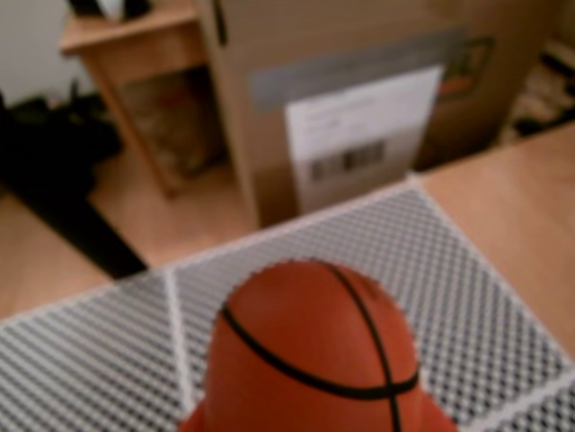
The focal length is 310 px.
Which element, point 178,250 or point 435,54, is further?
point 178,250

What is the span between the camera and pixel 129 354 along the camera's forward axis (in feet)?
0.815

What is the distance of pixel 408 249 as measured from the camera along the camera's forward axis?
0.286m

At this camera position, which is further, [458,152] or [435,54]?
[458,152]

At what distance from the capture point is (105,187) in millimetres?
1071

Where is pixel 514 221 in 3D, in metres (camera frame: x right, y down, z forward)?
(0.219, 0.001, 0.299)

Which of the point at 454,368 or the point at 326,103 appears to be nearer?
the point at 454,368

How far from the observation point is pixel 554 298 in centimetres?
25.7

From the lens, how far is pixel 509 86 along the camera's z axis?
1.495ft

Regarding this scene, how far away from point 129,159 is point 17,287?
52.4cm

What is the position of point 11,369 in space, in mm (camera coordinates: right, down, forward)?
(-220, 120, 245)

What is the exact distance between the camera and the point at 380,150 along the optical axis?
0.475m

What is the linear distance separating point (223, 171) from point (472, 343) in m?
0.938

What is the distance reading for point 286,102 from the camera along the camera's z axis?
35.6 cm

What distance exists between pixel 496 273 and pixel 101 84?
2.404 feet

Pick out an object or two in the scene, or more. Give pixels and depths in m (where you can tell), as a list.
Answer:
- cardboard box (359,108): 0.397 m
- basketball (310,346)
- wooden shelf (136,53): 0.611 m

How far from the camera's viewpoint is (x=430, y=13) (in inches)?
12.77

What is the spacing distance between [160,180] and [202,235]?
21.2cm
